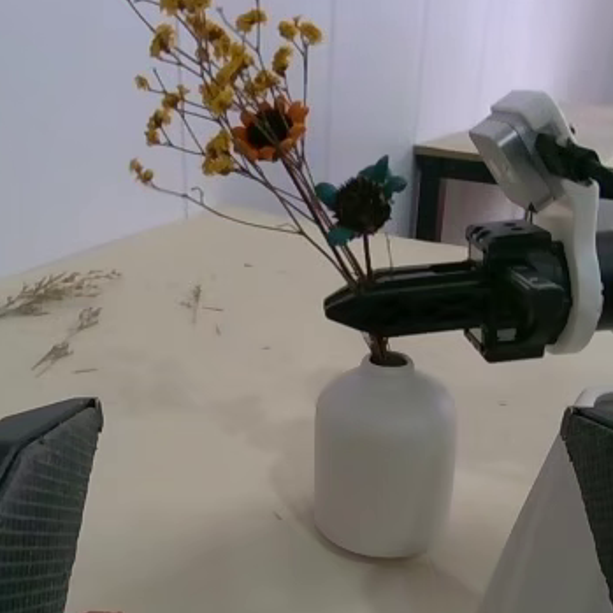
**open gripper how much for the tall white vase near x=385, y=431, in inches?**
about 2.6 in

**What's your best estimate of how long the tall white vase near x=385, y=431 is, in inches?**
about 3.7 in

